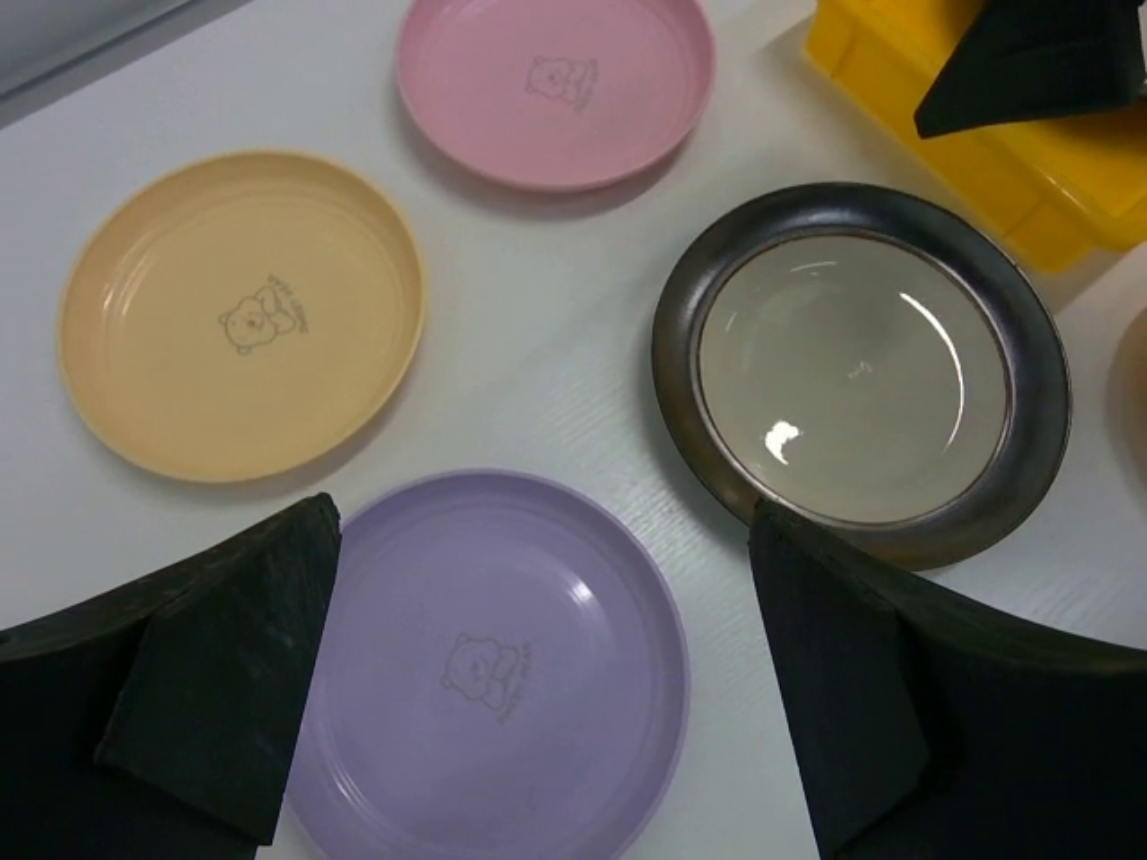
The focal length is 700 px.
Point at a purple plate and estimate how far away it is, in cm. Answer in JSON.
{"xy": [499, 699], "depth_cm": 33.9}
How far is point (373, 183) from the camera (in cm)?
39.9
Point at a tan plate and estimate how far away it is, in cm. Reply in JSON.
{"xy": [241, 312], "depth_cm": 39.7}
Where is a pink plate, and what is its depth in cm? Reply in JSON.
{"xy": [543, 94], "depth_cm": 44.7}
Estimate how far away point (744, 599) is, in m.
0.36
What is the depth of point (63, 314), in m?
0.37
